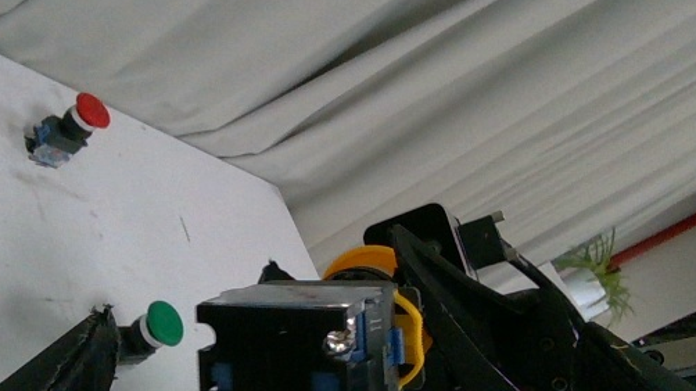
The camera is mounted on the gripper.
the green button range from camera - 43.0 cm
the green button side relative to gripper (left/right) - left
the green button above/below tool axis (wrist cam) - down 22.6 cm
